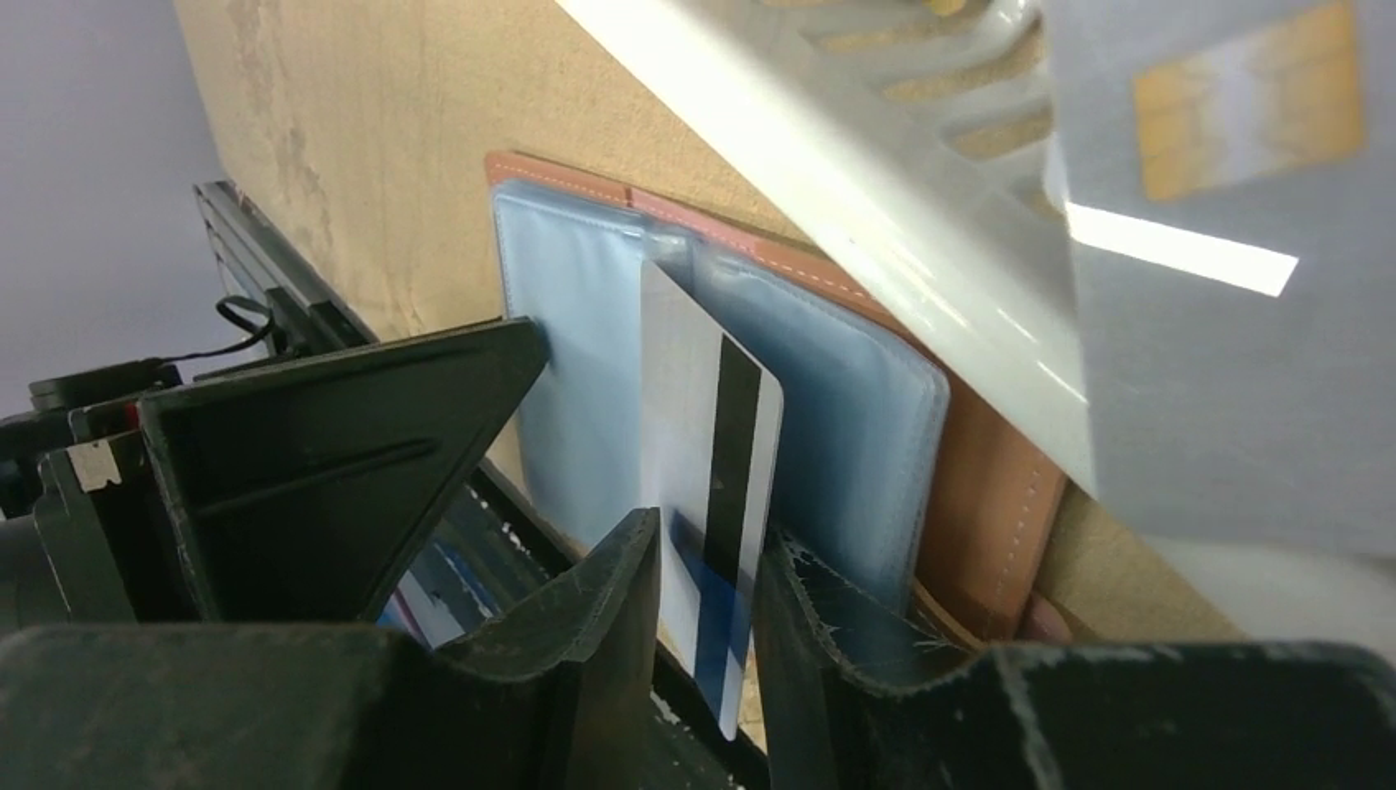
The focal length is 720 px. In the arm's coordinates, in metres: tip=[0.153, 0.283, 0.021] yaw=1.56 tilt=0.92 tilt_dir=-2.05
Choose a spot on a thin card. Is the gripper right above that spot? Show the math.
Thin card: at (710, 394)
Going straight down, the gripper lands at: (702, 531)
Offset right in the image ~ 0.006 m
Offset up in the image ~ 0.034 m
Image right, in the arm's axes = (cos(yaw), sin(yaw)) = (cos(1.56), sin(1.56)) = (0.011, 1.000)
Image up, in the arm's axes = (-sin(yaw), cos(yaw)) = (-1.000, 0.011)
Move = offset right * image right + offset up * image up = 0.006 * (0.011, 1.000) + 0.034 * (-1.000, 0.011) = (-0.034, 0.006) m
New position = tip + move = (0.153, 0.283) + (-0.034, 0.006) = (0.119, 0.289) m
Distance to move = sqrt((-0.034)**2 + 0.006**2) = 0.035 m
Lined up (within 0.02 m)? 0.035 >= 0.02, so no
